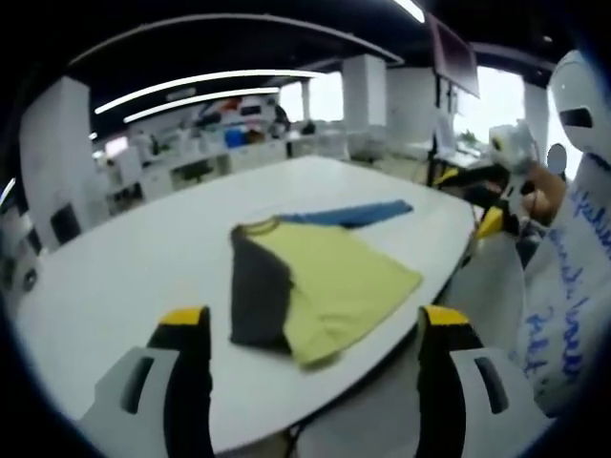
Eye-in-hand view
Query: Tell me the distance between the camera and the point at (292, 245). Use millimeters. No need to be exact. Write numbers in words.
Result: Five hundred two millimetres
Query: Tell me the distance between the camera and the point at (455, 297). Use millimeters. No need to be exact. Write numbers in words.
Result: Three hundred twelve millimetres
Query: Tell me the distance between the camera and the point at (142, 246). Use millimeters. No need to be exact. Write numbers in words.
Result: Five hundred eleven millimetres
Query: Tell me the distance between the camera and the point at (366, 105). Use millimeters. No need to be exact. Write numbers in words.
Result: Three thousand eight hundred ninety-two millimetres
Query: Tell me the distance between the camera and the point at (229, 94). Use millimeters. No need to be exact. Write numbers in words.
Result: Four thousand nine hundred eighty-eight millimetres
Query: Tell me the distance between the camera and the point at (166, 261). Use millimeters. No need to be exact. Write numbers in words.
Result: Four hundred fifty-one millimetres
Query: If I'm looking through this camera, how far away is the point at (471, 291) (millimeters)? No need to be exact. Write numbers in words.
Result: Three hundred millimetres
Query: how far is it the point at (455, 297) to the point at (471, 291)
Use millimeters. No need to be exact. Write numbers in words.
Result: Thirty-seven millimetres
